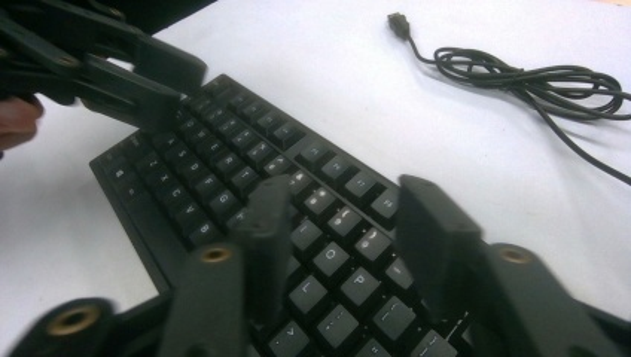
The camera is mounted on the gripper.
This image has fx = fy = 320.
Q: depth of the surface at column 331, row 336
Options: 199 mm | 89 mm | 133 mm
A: 133 mm
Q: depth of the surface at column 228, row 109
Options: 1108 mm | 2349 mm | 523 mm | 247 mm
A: 247 mm
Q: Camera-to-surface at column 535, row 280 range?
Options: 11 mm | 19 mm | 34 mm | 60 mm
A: 60 mm
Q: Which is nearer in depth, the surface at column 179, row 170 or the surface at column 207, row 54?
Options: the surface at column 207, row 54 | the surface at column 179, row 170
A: the surface at column 179, row 170
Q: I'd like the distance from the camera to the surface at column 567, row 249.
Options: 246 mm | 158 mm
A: 158 mm
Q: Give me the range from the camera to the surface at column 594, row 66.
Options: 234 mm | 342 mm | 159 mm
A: 234 mm
